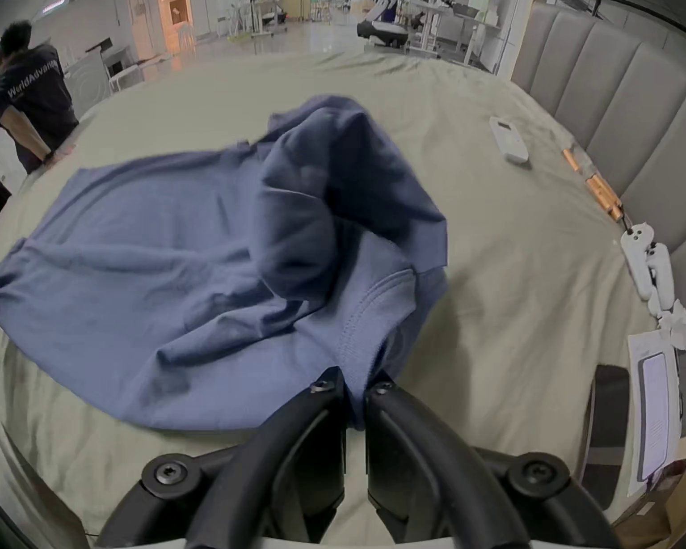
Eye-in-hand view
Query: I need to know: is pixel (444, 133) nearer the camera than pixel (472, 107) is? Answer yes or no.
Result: Yes
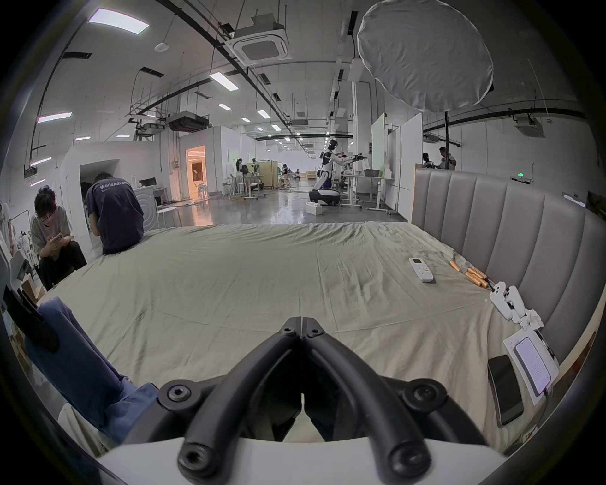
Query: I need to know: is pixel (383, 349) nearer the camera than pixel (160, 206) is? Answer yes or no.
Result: Yes
